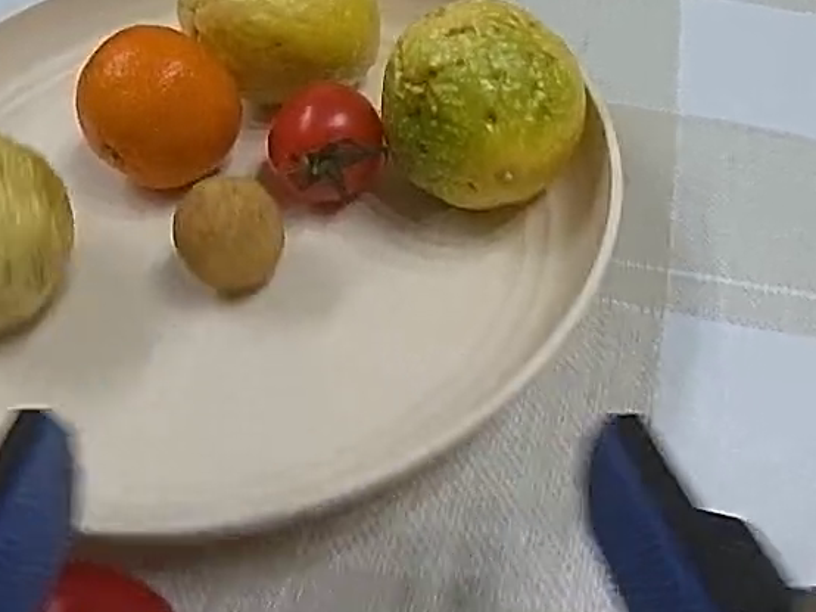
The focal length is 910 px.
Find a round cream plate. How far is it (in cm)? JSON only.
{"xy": [405, 314], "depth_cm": 19.7}
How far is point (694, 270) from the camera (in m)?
0.203
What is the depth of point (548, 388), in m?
0.184
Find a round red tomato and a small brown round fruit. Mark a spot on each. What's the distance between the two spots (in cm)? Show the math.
Round red tomato: pixel (324, 134), depth ~ 20.7 cm
Small brown round fruit: pixel (226, 227), depth ~ 19.3 cm
Offset across the image ~ 3.0 cm
Depth offset = 20.7 - 19.3 = 1.4 cm
Distance = sqrt(offset across the image**2 + depth offset**2) = sqrt(3.0**2 + 1.4**2) = 3.3 cm
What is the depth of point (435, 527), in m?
0.163
